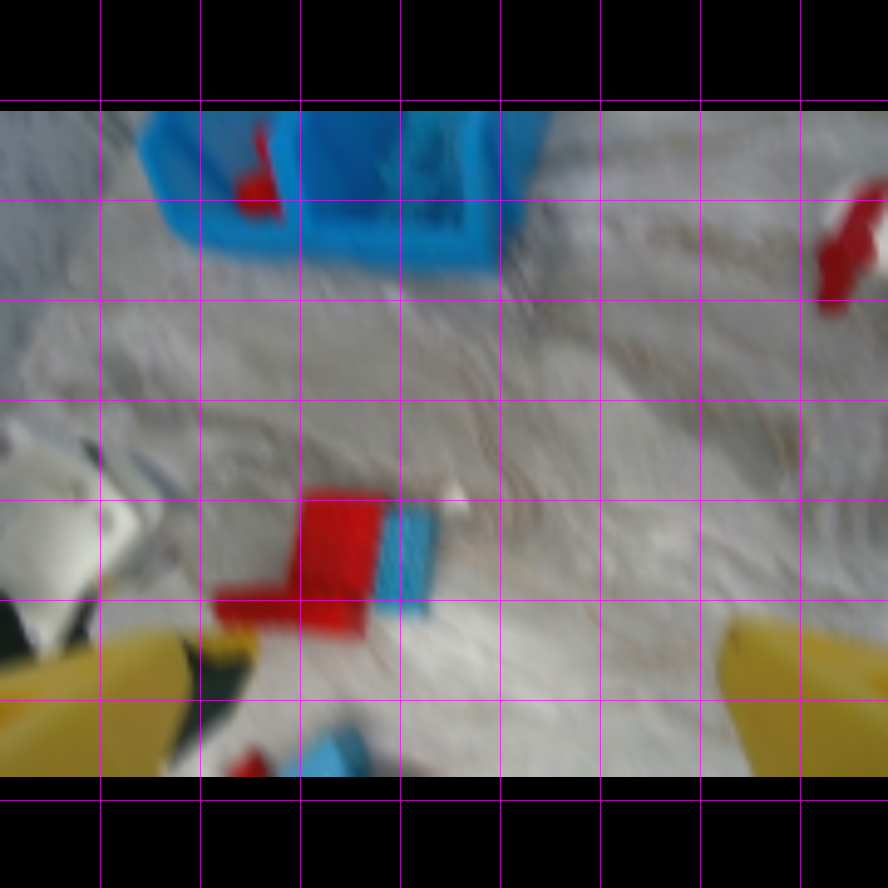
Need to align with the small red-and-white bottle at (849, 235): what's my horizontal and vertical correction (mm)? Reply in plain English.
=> The lateral and vertical move bringing the gripper in line with the small red-and-white bottle at (849, 235) is 217 mm to the right and 51 mm up.
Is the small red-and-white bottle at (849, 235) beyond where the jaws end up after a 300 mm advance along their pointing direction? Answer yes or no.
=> No
